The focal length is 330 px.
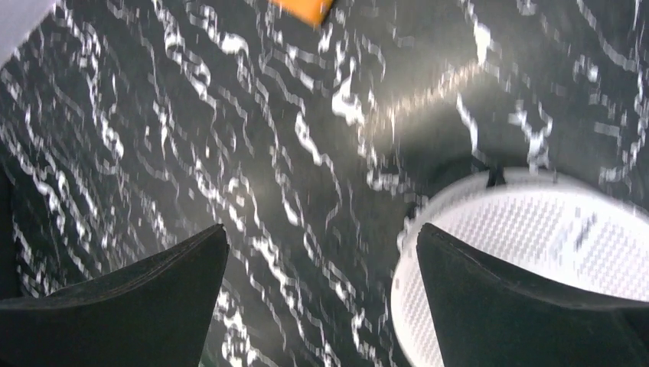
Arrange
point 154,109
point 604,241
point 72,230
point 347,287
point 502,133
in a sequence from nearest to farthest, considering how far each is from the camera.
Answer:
point 604,241
point 502,133
point 347,287
point 154,109
point 72,230

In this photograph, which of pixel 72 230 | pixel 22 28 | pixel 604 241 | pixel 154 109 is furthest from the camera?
pixel 72 230

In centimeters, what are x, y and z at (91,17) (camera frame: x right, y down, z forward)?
(-28.3, -20.5, 39.8)

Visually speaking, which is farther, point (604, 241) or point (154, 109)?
point (154, 109)

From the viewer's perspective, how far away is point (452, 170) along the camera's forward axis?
30.0 cm

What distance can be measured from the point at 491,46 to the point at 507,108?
0.053m

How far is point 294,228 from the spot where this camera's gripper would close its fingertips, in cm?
22.1

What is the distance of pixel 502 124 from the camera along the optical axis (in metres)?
0.279

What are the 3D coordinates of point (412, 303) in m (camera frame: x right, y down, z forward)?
(0.071, 0.094, 0.269)

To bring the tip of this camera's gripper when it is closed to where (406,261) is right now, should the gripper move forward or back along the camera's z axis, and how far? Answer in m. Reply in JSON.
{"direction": "forward", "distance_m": 0.115}

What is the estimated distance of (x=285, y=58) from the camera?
12.98 inches

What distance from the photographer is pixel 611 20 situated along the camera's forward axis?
24.2cm

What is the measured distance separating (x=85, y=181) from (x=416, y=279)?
0.462 m

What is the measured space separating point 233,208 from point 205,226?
0.050 metres

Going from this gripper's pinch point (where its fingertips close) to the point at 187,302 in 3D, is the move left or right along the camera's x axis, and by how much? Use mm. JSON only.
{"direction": "left", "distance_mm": 42}

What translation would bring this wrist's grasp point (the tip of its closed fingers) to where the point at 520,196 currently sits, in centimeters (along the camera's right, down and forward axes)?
(13.6, -1.3, 7.6)

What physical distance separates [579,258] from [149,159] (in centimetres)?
44.5

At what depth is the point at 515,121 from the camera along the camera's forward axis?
10.84 inches

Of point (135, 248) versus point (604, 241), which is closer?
point (604, 241)

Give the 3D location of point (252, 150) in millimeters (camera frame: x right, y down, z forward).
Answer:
(-79, -40, 363)

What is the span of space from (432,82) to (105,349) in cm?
29.2

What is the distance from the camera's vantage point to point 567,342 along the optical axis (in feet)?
0.186

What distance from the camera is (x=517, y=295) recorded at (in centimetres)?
7.1

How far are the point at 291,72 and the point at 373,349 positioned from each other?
1.016 ft

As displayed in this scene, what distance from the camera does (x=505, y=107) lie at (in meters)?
0.276

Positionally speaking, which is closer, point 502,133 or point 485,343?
point 485,343

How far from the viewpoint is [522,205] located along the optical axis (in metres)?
0.225
